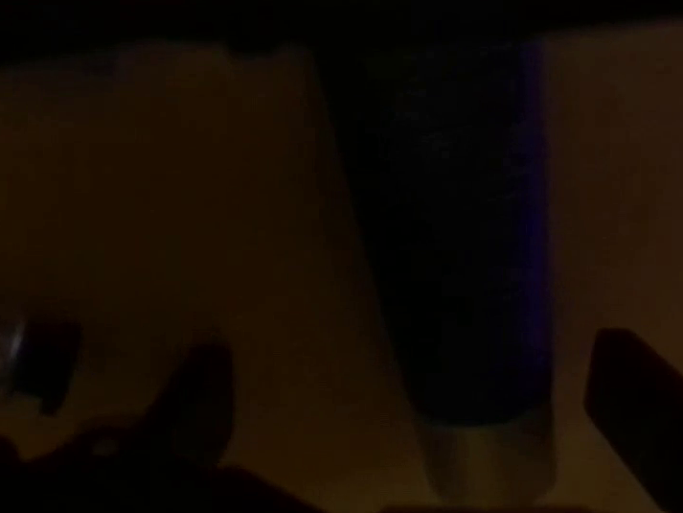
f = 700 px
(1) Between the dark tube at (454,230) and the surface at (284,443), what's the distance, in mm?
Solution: 71
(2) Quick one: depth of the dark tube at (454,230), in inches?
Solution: 5.4
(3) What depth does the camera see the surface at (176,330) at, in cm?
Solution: 15.3
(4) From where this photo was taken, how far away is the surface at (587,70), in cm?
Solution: 15.8
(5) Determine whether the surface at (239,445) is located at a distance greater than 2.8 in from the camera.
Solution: yes
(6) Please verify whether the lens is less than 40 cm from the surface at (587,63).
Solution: yes
